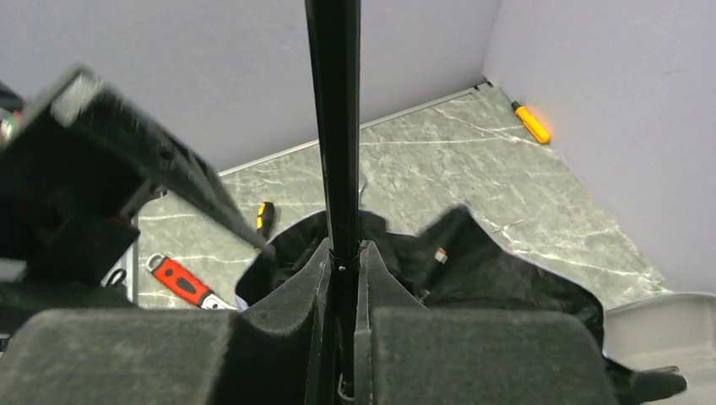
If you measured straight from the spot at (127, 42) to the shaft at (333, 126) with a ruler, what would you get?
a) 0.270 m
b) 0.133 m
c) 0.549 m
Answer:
c)
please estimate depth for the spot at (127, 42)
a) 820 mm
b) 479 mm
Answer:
b)
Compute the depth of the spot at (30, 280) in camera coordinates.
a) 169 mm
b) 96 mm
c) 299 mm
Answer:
a)
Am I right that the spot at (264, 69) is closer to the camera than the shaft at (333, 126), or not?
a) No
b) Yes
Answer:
a)
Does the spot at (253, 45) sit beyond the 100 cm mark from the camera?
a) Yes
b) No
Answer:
b)
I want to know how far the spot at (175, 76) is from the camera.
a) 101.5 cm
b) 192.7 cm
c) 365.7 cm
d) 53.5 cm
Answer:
d)
